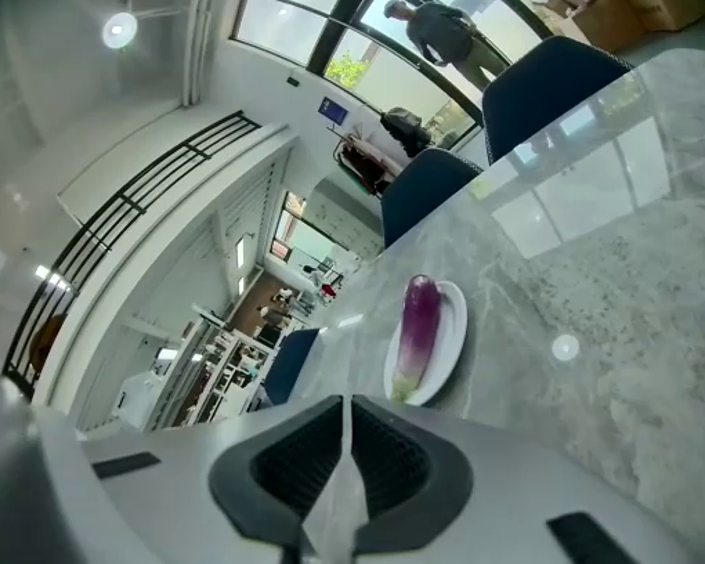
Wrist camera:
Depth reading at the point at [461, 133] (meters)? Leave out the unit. 2.67
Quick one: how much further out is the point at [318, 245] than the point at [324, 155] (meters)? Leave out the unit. 2.04
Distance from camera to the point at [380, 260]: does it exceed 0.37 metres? yes
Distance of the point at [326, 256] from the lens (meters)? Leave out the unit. 5.58
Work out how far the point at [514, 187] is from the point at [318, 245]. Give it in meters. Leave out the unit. 5.50
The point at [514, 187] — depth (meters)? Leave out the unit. 0.27
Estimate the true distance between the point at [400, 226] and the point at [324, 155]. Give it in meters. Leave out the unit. 3.61
